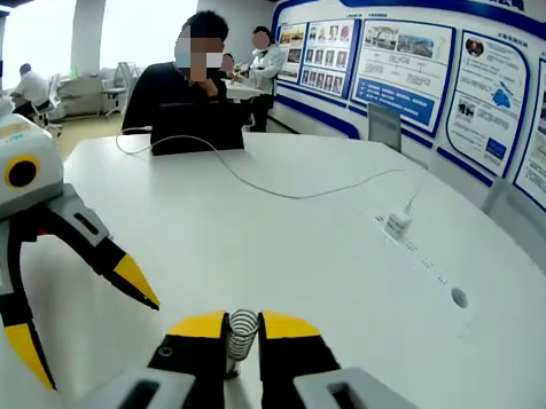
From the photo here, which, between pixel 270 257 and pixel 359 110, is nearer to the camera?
pixel 270 257

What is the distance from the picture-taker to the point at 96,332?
0.494 feet

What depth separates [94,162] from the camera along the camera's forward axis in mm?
412

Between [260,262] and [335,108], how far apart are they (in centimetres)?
294.6

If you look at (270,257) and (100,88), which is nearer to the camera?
(270,257)

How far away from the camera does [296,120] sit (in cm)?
358.8

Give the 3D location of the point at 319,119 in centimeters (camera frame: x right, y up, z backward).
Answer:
(65.1, 114.2, -311.1)

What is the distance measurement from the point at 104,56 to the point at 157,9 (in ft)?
3.999

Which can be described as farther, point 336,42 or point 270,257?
point 336,42

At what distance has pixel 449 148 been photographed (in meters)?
1.598

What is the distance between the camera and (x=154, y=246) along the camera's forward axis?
263 millimetres

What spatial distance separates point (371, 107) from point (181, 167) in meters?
1.662

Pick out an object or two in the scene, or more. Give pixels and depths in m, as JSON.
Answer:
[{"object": "spring", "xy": [243, 335], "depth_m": 0.113}]

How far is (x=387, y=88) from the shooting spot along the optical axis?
6.742 ft

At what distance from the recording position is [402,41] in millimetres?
1710

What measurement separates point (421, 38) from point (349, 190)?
217.5 cm

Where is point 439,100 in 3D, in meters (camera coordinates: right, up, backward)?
(1.464, 0.862, -1.568)

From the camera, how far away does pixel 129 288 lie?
0.493 ft
